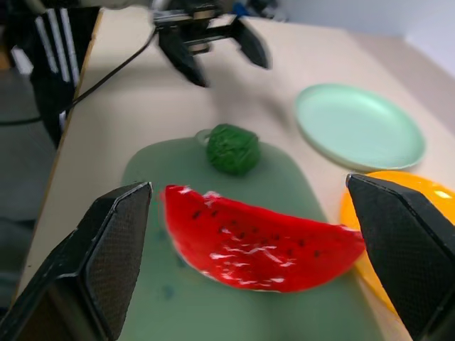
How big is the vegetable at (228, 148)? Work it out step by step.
Real size ≈ 5.7 cm
Opposite edges: (207, 143), (259, 156)
Size in the image = √((259 − 207)² + (156 − 143)²) = 54 px
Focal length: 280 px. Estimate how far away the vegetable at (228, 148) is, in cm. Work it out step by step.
Depth = focal length × real size / size in the image = 280 × 5.7 / 54 = 29.6 cm
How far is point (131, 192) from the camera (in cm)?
8.1
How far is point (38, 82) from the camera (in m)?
0.791
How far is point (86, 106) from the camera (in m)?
0.368
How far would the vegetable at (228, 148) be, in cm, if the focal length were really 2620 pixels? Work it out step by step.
Depth = focal length × real size / size in the image = 2620 × 5.7 / 54 = 276.6 cm
